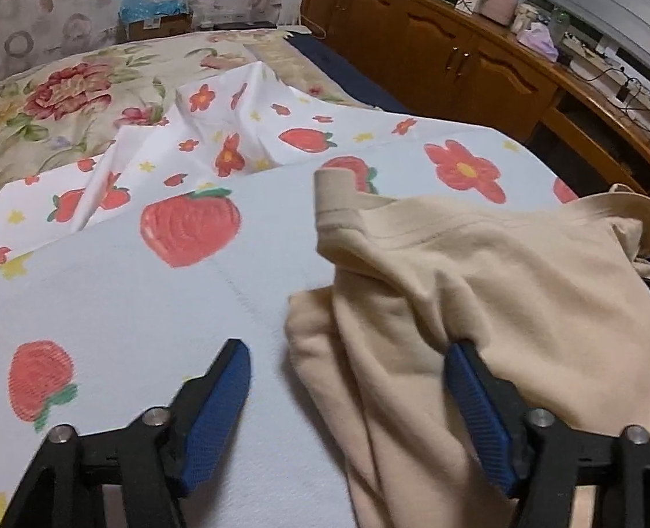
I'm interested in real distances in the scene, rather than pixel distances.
Can you estimate how far the spot at pixel (329, 137) is from the spot at pixel (398, 334)? Answer in a sentence.
Answer:
Measured in 3D, the distance from the spot at pixel (398, 334) to the spot at pixel (329, 137) is 43.0 centimeters.
Tell me if the spot at pixel (329, 137) is farther away than the spot at pixel (546, 394). Answer yes or no.
Answer:
Yes.
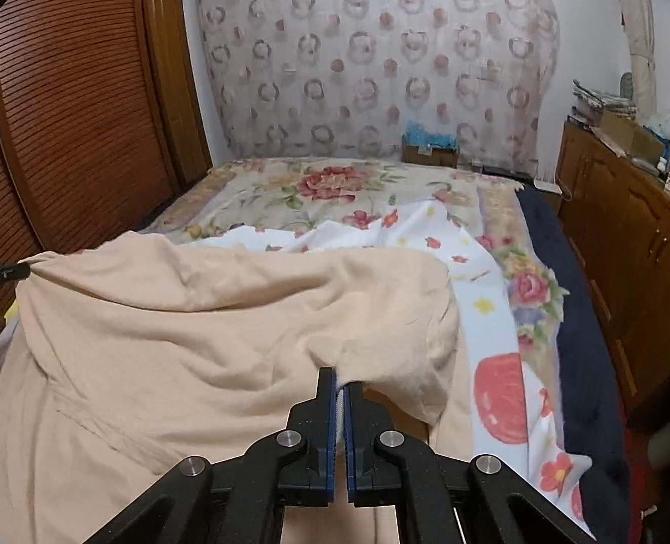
Can you estimate how far the spot at pixel (198, 475) is from the spot at pixel (156, 170)? Answer in a sentence.
Answer:
Measured in 3D, the distance from the spot at pixel (156, 170) to the spot at pixel (198, 475) is 138.4 centimeters.
Tell me if the spot at pixel (328, 489) is farther away than the spot at pixel (222, 155). Answer yes or no.
Answer:
No.
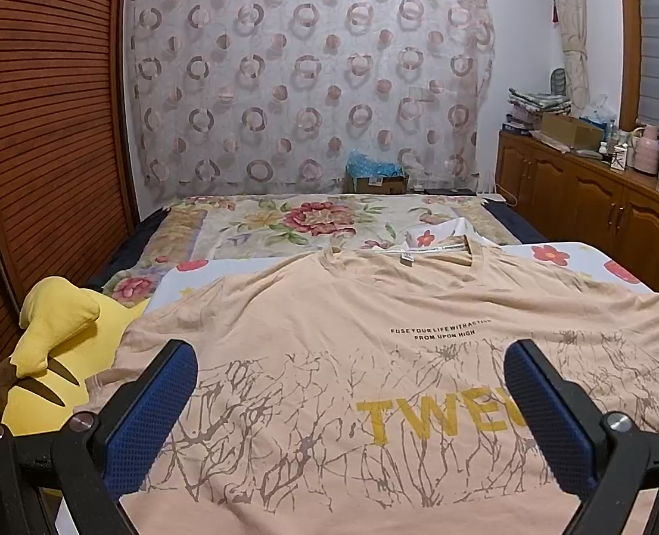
Can you estimate how far the spot at pixel (328, 159) is from the spot at pixel (279, 64)? Answer in a sentence.
Answer:
Measured in 3D, the distance from the spot at pixel (279, 64) to the spot at pixel (328, 159) is 62.1 centimeters.
Tell me if the spot at pixel (542, 187) is farther away than the spot at pixel (78, 129). Answer yes or no.
Answer:
Yes.
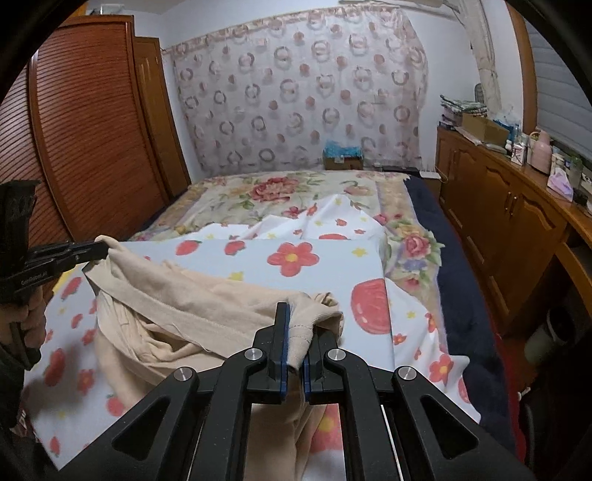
Can you estimate how far the spot at pixel (276, 175) is from the spot at pixel (257, 91)? Answer in a sentence.
Answer:
Measured in 3D, the distance from the spot at pixel (257, 91) to the spot at pixel (276, 175) is 93.3 centimeters.
Tell me if the spot at pixel (257, 91) is farther away than the spot at pixel (323, 201). Answer yes or no.
Answer:
Yes.
